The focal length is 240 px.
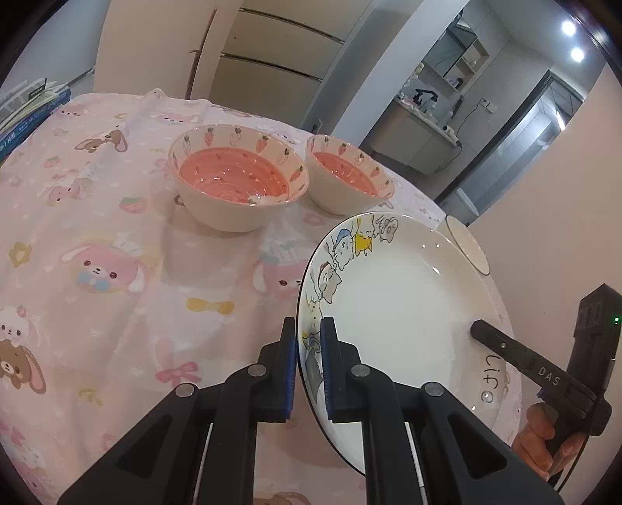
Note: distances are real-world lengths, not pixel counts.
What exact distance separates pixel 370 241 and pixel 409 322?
0.244 feet

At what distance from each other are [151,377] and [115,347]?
0.106 ft

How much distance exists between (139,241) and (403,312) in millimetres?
226

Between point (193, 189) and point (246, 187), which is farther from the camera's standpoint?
point (246, 187)

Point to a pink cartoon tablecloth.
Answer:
(96, 272)

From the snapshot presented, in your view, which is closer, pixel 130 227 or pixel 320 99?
pixel 130 227

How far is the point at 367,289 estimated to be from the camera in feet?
0.581

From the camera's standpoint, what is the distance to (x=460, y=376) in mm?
165

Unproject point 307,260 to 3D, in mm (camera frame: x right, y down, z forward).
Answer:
(-3, -1, 230)

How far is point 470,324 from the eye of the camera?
189mm

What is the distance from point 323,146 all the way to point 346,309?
227 mm

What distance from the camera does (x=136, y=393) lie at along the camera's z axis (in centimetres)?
10.3

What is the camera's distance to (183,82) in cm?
98.4

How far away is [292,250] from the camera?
0.750ft

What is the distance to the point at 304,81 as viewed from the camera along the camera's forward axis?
0.923 m

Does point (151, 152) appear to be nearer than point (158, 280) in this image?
No

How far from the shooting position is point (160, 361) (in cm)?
12.3

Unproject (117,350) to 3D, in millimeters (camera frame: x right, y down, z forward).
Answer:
(-126, 58, 111)
